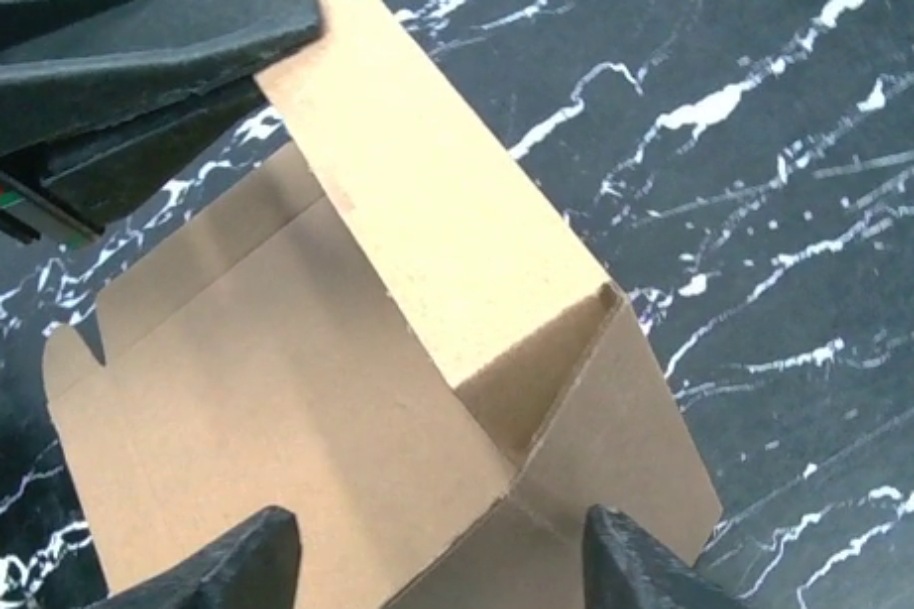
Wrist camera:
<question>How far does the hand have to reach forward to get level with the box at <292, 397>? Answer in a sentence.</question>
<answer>The box at <292, 397> lies ahead of the gripper tips, along the gripper axis, by 12.8 cm.</answer>
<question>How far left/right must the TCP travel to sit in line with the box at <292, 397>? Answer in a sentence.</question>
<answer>Taken left-right from the claw, the box at <292, 397> is located 5.9 cm to the left.</answer>
